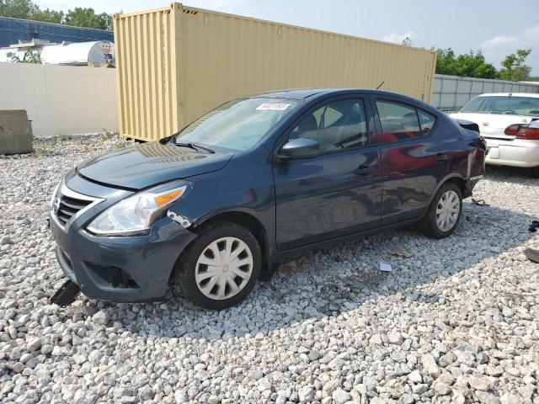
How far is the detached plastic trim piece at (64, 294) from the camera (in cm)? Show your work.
Edge pixels: (72, 281), (51, 303)
Real size ≈ 23.6 cm
Size in the image = √((72 - 51)² + (303 - 281)²) = 30 px
Focal length ≈ 450 px
Distance = focal length · real size / size in the image = 450 · 23.6 / 30 = 354.0 cm
